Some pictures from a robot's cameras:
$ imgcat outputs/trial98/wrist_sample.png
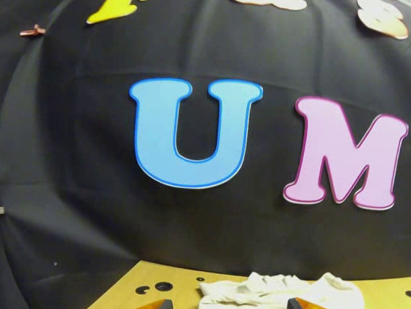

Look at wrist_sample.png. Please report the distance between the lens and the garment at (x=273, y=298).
Maybe 0.503 m.

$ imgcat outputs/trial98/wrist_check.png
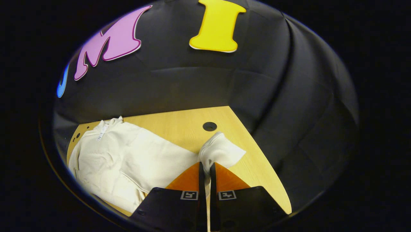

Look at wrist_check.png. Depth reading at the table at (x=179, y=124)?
Around 0.396 m.

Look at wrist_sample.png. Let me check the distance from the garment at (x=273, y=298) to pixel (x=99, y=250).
Around 0.593 m, point to point.

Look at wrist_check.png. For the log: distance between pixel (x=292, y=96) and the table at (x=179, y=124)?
Approximately 0.540 m.

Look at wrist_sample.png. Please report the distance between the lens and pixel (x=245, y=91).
It's about 0.576 m away.

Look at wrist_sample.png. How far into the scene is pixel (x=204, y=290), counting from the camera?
Its depth is about 0.543 m.

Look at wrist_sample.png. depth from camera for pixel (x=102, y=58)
0.624 m, roughly.

